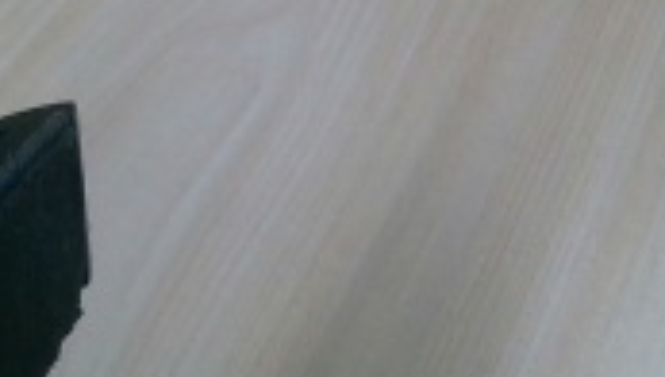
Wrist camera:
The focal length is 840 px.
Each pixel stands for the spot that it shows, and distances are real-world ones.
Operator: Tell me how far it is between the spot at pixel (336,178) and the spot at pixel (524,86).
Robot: 5.9 centimetres
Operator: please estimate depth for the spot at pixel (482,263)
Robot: 20.3 centimetres
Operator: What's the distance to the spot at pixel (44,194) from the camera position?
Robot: 8.5 centimetres
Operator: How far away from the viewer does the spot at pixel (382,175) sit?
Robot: 21.1 centimetres
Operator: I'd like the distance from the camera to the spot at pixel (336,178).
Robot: 21.0 centimetres
